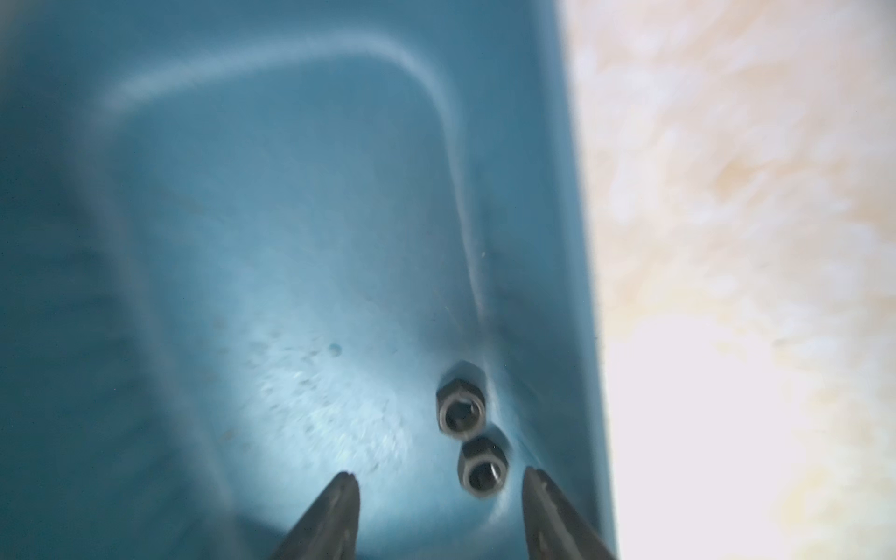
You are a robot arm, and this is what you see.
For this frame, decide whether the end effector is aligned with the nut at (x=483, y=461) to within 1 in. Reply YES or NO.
NO
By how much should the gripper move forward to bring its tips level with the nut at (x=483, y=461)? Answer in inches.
About 1.4 in along the axis.
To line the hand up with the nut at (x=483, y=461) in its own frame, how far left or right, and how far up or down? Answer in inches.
It's 0.7 in to the right and 1.5 in down.
